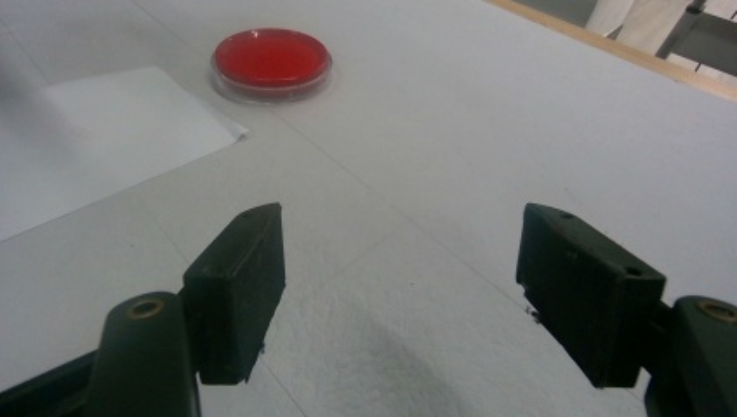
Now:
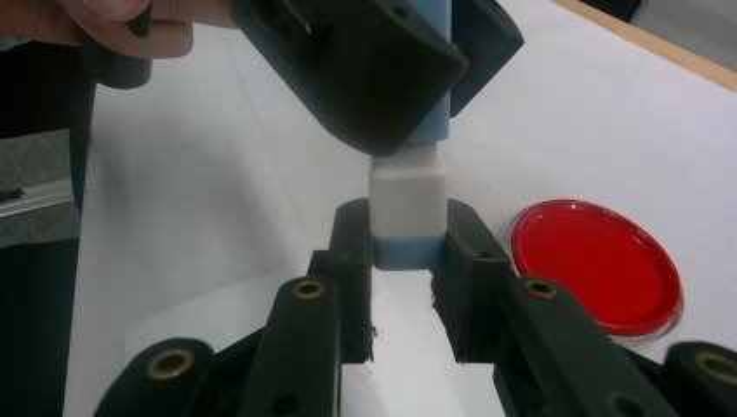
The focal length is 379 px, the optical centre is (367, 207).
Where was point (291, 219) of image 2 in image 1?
[31, 71]
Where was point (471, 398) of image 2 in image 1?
[177, 138]
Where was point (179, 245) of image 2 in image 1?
out of view
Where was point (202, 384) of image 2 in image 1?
on the gripper
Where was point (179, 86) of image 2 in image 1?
out of view
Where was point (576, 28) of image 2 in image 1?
out of view
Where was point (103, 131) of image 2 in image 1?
out of view
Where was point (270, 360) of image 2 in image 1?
on the gripper
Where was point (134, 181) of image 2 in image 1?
out of view
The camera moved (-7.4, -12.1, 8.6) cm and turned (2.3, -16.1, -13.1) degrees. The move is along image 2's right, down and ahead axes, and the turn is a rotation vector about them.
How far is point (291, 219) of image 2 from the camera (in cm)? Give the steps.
In image 1: (31, 71)
Lens distortion: small
Without the rotation = (31, 71) rotated by (-2.3, 16.1, 13.1) degrees = (218, 59)
Disparity in y = 59 - 219 = -160 px
Pixels from centre = 59 - 207 = -148 px
Depth = (focal length · move down - pixels from centre · move ahead) / disparity = (379 · (-12.1) - (-148) · 8.6) / (-160) = (-4585.9 - (-1272.8)) / (-160) = -3313.1 / (-160) = 20.7 cm
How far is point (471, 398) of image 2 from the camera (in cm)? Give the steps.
In image 1: (177, 138)
Lens distortion: small
Without the rotation = (177, 138) rotated by (-2.3, 16.1, 13.1) degrees = (313, 133)
Disparity in y = 133 - 398 = -265 px
Pixels from centre = 133 - 207 = -74 px
Depth = (focal length · move down - pixels from centre · move ahead) / disparity = (379 · (-12.1) - (-74) · 8.6) / (-265) = (-4585.9 - (-636.4)) / (-265) = -3949.5 / (-265) = 14.9 cm
